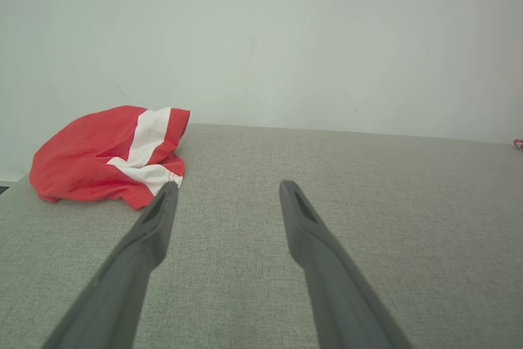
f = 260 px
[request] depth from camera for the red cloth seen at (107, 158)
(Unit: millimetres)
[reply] ~281mm
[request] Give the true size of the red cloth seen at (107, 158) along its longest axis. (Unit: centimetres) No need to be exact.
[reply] ~19cm
